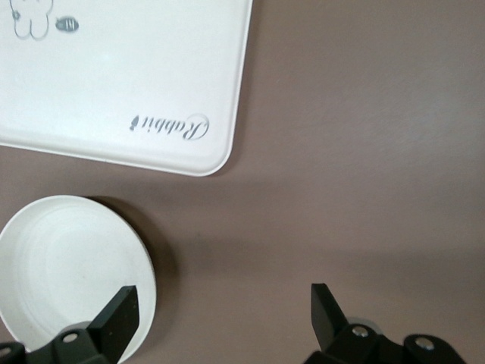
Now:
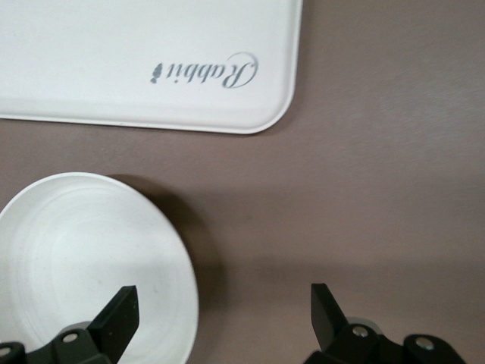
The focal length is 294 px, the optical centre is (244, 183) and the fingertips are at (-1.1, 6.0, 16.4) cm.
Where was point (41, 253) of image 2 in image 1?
[38, 252]
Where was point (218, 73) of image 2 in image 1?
[180, 127]
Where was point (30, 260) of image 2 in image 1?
[29, 257]
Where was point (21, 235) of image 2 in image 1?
[23, 237]
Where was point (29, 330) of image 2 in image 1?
[26, 311]
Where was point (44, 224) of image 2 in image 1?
[41, 230]
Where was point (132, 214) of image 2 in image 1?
[111, 227]
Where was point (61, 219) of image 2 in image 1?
[54, 227]
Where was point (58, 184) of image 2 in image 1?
[53, 203]
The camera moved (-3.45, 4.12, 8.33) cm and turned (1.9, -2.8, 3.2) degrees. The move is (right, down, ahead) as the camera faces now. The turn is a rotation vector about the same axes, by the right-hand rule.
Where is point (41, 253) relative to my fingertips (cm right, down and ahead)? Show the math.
Match in image 1: (38, 252)
Lens distortion: small
With the camera's turn undone = (38, 252) rotated by (-1.9, 2.8, -3.2) degrees = (61, 271)
Parallax in x = 61 - 41 = 20 px
Pixels from centre = 61 - 244 = -183 px
Depth = (focal length × move right - pixels from centre × move ahead) / parallax = (294 × (-3.45) - (-183) × 8.33) / 20 = (-1014.3 - (-1524.39)) / 20 = 510.09 / 20 = 25.5 cm
Right of the camera ≈ -17.8 cm
Down from the camera ≈ 6.2 cm
From the fingertips = (right, down, depth) - fingertips = (-17.8, 6.2, 25.5) - (-1.1, 6.0, 16.4) = (-16.7, 0.2, 9.1) cm
Is that point where the fingertips would close? no
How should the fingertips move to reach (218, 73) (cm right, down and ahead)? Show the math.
Match in image 1: (180, 127)
Lens distortion: small
With the camera's turn undone = (180, 127) rotated by (-1.9, 2.8, -3.2) degrees = (193, 141)
Parallax in y = 141 - 73 = 68 px
Pixels from centre = 141 - 183 = -42 px
Depth = (focal length × move down - pixels from centre × move ahead) / parallax = (294 × 4.12 - (-42) × 8.33) / 68 = (1211.28 - (-349.86)) / 68 = 1561.14 / 68 = 23.0 cm
Right of the camera = (x - centre x) × depth / focal length = (218 - 244) × 23.0 / 294 = -2.0 cm
Down from the camera = (y - centre y) × depth / focal length = (73 - 183) × 23.0 / 294 = -8.6 cm
From the fingertips = (right, down, depth) - fingertips = (-2.0, -8.6, 23.0) - (-1.1, 6.0, 16.4) = (-0.9, -14.6, 6.6) cm
Is that point where the fingertips would close? no
